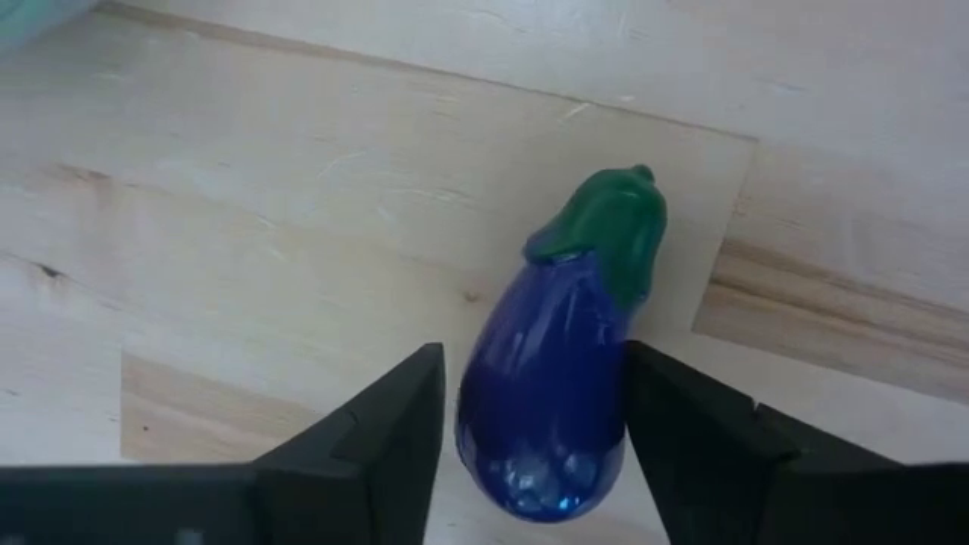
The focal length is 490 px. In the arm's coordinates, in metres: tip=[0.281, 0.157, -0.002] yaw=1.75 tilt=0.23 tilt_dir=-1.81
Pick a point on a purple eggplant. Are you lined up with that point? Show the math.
Purple eggplant: pixel (563, 383)
Where the gripper would land: (533, 360)
Gap right in the picture ≈ 0.008 m
Gap up in the picture ≈ 0.003 m
Picture right, in the arm's axes = (cos(yaw), sin(yaw)) = (cos(1.75), sin(1.75)) = (-0.178, 0.984)
Picture up, in the arm's axes = (-sin(yaw), cos(yaw)) = (-0.984, -0.178)
Move = gap right · picture right + gap up · picture up = 0.008 · (-0.178, 0.984) + 0.003 · (-0.984, -0.178) = (-0.004, 0.007) m
Target = tip + move = (0.281, 0.157) + (-0.004, 0.007) = (0.277, 0.164) m
Length of the move = √((-0.004)² + 0.007²) = 0.008 m
Lined up (within 0.02 m)? 0.008 < 0.02, so yes
